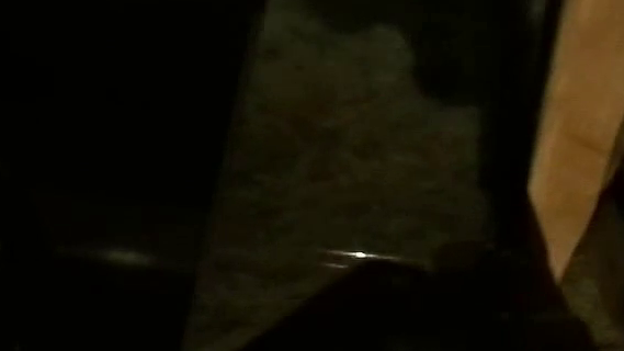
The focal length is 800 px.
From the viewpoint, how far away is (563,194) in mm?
151

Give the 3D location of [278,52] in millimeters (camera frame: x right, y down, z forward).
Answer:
(-6, -21, 137)

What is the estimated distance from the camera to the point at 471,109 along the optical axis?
0.149 metres

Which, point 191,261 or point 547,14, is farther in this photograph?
point 191,261

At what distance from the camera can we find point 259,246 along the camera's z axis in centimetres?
19.7

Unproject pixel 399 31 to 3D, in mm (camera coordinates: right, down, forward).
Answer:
(15, -24, 132)

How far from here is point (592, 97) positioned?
0.431 ft

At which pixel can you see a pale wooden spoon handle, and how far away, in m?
(608, 25), 0.120 m

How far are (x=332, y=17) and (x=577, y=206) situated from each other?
0.203 feet

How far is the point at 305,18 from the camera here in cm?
13.1

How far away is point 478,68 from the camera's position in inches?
5.46

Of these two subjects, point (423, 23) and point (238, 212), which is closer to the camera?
point (423, 23)

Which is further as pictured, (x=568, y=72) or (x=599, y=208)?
(x=599, y=208)

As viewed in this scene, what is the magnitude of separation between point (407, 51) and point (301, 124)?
0.029 meters

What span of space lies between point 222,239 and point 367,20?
8.2 cm

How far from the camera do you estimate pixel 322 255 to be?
20.1cm

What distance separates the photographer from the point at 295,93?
147 mm

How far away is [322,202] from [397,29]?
0.189 feet
